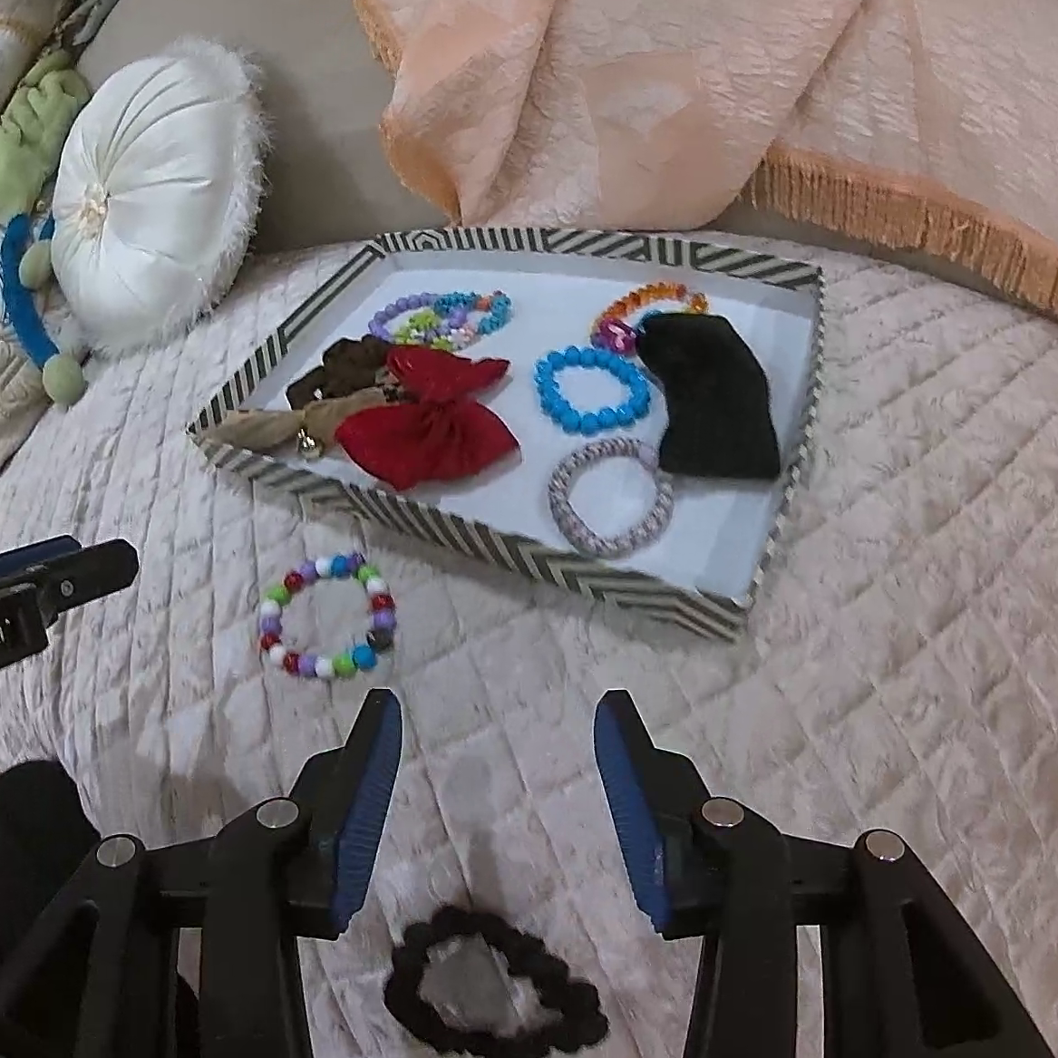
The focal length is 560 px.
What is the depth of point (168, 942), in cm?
5.6
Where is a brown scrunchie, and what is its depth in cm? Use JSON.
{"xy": [350, 369], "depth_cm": 31.7}
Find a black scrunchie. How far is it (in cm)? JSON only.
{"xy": [572, 999], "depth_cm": 12.9}
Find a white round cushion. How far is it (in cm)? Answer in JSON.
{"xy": [159, 177], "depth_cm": 37.5}
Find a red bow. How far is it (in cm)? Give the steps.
Position in the image: (441, 439)
Edges: (339, 425), (486, 408)
Size in the image = √((486 - 339)² + (425 - 408)²) = 148 px
Physical size ≈ 7.2 cm
Distance from the camera = focal length × physical size / size in the image = 560 × 7.2 / 148 = 27.2 cm
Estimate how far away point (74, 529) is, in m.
0.36
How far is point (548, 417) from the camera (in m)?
0.28
